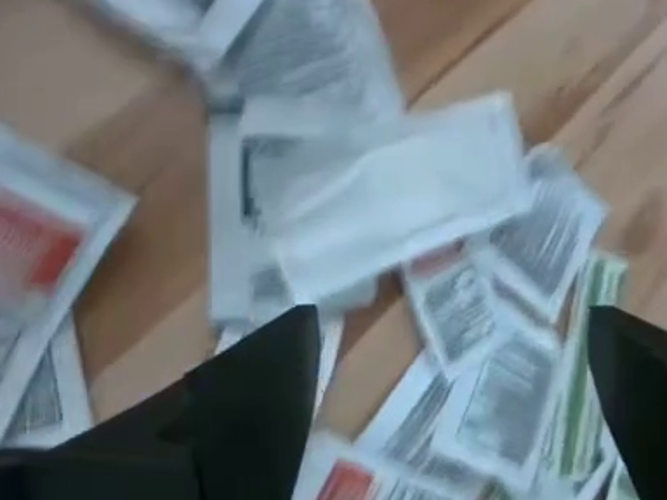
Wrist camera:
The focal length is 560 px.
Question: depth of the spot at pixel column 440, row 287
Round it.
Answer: It's about 18 centimeters away.

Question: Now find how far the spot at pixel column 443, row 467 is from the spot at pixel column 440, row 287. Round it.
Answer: 6 centimeters or so.

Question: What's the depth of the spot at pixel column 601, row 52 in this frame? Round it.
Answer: Around 20 centimeters.

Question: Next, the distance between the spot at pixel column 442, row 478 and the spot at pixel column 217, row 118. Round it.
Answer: About 13 centimeters.

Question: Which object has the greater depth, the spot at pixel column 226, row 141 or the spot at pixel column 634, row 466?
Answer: Probably the spot at pixel column 226, row 141.

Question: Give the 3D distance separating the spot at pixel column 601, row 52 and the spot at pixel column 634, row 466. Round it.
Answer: I get 17 centimeters.

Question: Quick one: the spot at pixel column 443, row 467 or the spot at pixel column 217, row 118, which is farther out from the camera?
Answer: My answer is the spot at pixel column 443, row 467.

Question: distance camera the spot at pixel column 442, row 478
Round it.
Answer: Its depth is about 18 centimeters.

